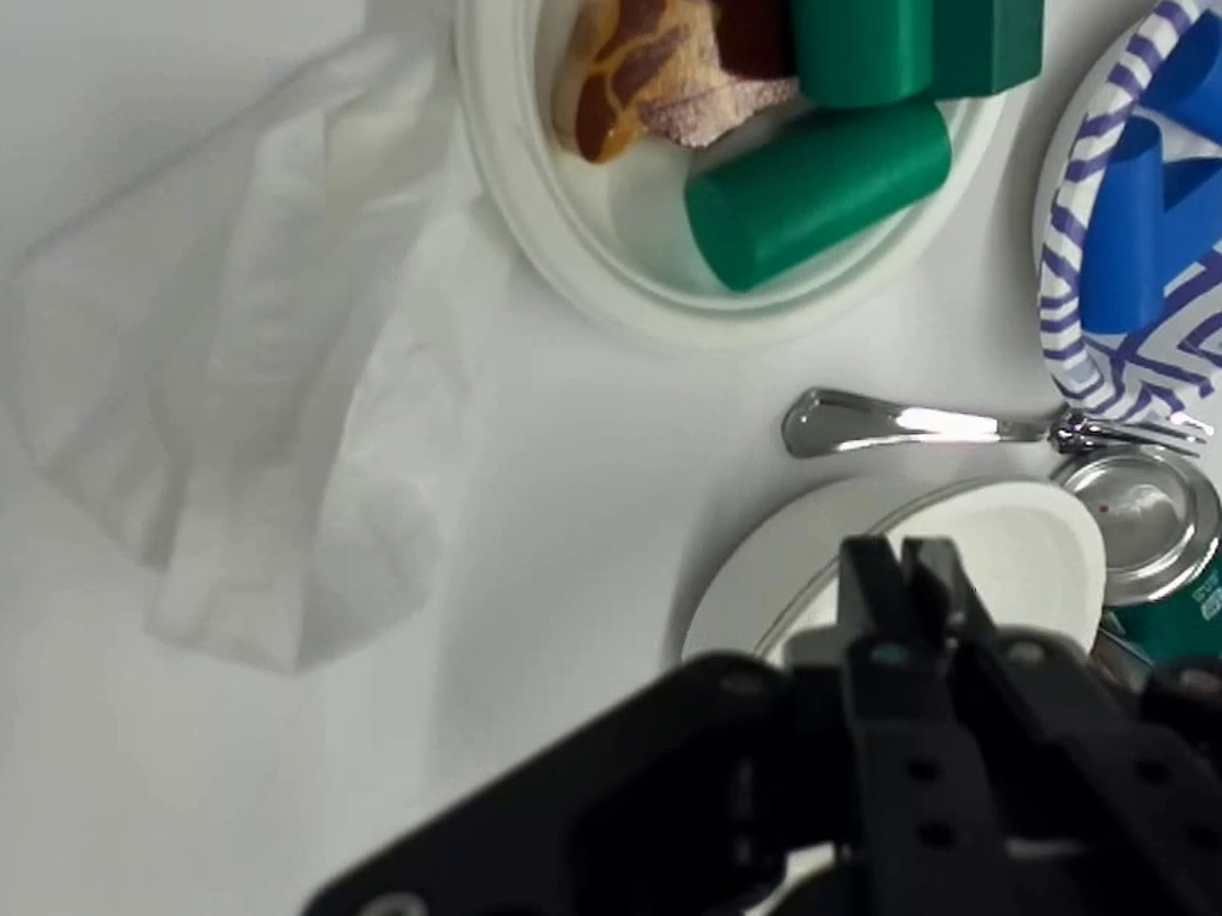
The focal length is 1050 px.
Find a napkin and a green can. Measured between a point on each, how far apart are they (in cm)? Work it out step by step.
Napkin: at (236, 365), depth ≈ 18.8 cm
Green can: at (1182, 617), depth ≈ 40.4 cm
Gap in the image plane ≈ 27.6 cm
Depth gap = 40.4 - 18.8 = 21.6 cm
Distance = sqrt(gap in the image plane^2 + depth gap^2) = sqrt(27.6^2 + 21.6^2) = 35.0 cm
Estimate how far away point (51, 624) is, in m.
0.224
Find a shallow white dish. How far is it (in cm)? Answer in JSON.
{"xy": [600, 229], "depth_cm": 25.0}
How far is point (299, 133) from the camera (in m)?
0.198
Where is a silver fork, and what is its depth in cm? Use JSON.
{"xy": [837, 423], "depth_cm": 32.8}
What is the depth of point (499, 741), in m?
0.310
